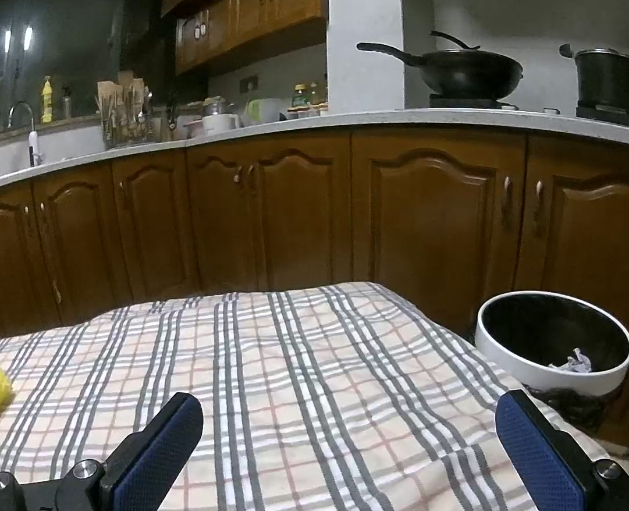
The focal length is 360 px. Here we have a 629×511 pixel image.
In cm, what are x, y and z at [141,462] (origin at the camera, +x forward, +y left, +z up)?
(6.8, 4.2, -4.7)

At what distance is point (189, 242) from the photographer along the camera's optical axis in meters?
1.589

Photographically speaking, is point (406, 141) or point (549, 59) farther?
point (549, 59)

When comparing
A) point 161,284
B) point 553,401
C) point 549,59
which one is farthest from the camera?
point 161,284

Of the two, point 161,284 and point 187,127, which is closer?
point 161,284

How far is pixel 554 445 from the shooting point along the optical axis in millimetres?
63

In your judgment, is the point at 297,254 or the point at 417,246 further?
the point at 297,254

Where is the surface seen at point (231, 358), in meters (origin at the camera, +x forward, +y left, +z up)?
(0.373, 0.091, -0.110)

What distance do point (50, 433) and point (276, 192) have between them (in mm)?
1002

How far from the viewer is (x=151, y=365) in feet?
1.185

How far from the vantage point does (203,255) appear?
5.196ft

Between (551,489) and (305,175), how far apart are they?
1049mm

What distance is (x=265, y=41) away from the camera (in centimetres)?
149.1

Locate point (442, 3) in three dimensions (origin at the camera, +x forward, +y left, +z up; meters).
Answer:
(1.119, -0.477, 1.034)

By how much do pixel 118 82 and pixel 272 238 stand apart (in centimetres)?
125.5

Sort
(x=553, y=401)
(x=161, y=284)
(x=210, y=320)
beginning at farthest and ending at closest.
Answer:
1. (x=161, y=284)
2. (x=210, y=320)
3. (x=553, y=401)

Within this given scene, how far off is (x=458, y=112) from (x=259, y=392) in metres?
0.677

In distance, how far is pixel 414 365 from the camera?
13.49 inches

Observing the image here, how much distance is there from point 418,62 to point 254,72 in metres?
1.294

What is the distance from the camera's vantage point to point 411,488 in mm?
186

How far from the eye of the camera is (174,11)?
1.712m

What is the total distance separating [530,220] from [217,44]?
5.619ft

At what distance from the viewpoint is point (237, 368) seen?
1.178 feet
